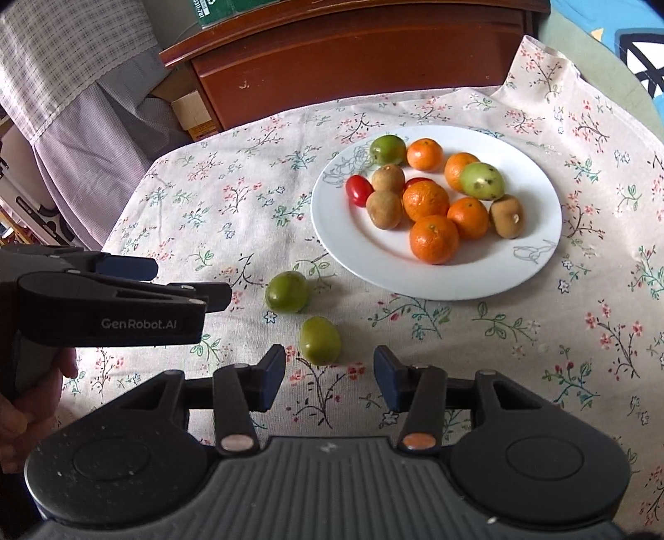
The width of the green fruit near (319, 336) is 0.024 metres.
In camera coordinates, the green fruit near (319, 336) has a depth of 0.173 metres.
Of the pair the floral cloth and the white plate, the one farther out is the floral cloth.
